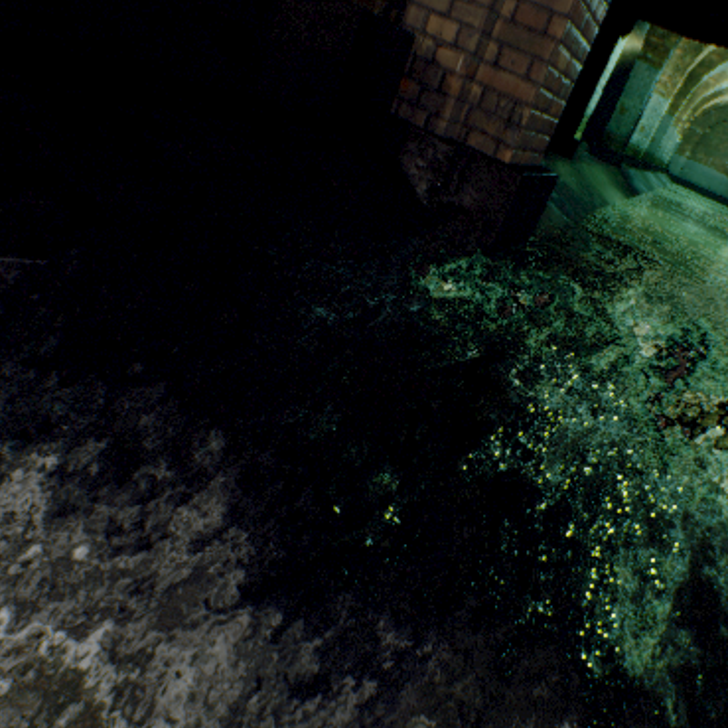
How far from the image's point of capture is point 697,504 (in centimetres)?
185

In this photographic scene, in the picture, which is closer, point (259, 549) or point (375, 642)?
point (375, 642)

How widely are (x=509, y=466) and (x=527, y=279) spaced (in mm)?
1635

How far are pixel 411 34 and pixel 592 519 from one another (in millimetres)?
2122

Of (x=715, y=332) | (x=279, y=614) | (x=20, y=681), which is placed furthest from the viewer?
(x=715, y=332)

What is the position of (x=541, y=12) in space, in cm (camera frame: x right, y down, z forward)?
(77, -150, 258)

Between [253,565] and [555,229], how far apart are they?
3.76 metres

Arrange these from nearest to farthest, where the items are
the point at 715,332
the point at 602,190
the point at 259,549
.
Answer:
the point at 259,549 → the point at 715,332 → the point at 602,190

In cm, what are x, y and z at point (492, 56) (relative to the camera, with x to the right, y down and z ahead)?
(59, -137, 272)

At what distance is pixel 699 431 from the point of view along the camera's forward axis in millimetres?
2359

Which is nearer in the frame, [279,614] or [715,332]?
[279,614]

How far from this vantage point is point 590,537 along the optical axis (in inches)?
66.1

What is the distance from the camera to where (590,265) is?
3.80 metres

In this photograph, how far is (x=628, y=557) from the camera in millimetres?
1648

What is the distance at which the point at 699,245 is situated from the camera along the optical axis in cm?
906

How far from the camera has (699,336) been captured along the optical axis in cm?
378

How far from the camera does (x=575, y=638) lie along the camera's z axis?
1.44 m

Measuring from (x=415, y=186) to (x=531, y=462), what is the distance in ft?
5.46

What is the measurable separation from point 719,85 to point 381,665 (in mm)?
27483

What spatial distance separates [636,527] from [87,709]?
1.39 m

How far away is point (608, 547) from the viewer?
1.66 meters

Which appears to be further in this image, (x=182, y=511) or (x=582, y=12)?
(x=582, y=12)

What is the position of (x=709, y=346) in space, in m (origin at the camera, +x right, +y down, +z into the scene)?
(2.16, -0.11, 3.65)
